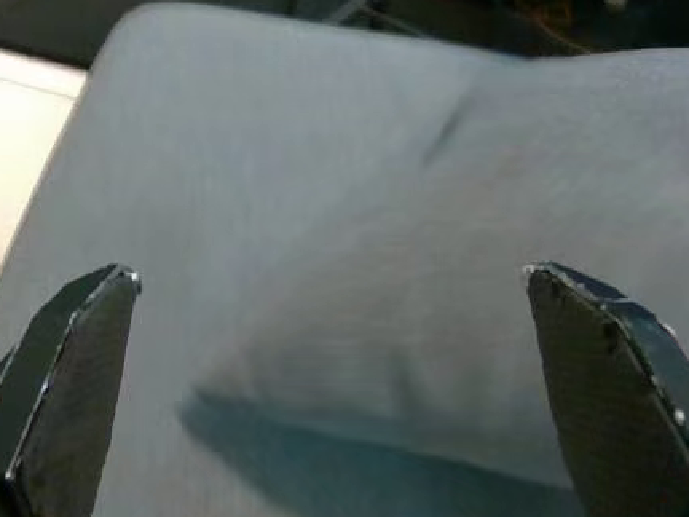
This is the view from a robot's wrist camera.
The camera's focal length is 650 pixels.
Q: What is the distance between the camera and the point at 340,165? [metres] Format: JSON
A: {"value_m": 0.491}
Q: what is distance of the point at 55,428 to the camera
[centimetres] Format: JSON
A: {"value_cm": 7.6}
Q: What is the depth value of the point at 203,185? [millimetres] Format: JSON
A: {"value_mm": 447}
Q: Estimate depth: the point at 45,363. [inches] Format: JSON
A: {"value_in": 3.0}
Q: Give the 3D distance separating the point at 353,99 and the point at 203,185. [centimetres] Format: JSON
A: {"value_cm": 16.8}
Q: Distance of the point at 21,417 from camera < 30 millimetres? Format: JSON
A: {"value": false}
